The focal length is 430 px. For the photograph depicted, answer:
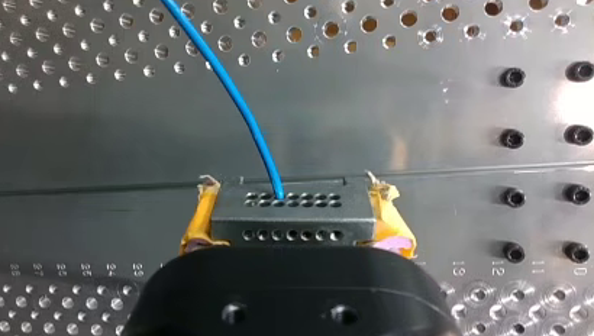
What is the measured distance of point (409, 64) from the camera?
0.756ft

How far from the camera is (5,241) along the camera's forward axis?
0.308 metres

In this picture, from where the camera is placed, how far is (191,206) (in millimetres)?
271

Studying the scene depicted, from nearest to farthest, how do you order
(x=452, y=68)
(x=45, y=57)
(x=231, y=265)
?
1. (x=231, y=265)
2. (x=452, y=68)
3. (x=45, y=57)

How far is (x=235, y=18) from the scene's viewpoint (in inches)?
9.74

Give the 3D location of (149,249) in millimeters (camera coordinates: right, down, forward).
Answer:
(-96, 53, 282)

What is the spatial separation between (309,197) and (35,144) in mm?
244

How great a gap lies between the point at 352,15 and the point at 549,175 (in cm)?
13.1

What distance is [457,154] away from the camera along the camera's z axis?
232 millimetres

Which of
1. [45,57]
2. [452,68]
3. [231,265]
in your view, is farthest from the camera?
[45,57]

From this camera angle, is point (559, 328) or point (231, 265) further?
point (559, 328)

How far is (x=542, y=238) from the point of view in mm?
228

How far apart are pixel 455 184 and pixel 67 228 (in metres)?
0.249

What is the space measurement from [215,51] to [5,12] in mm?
146

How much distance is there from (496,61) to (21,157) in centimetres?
29.8

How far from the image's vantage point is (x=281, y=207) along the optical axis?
118 millimetres

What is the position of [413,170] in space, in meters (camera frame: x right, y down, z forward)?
(0.063, 0.001, 0.238)

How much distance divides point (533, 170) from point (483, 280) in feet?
0.212

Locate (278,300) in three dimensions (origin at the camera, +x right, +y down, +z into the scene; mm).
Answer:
(-3, 23, 75)

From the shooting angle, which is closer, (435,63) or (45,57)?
(435,63)

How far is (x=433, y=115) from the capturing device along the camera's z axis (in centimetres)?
23.1

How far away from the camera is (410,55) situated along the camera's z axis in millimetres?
230
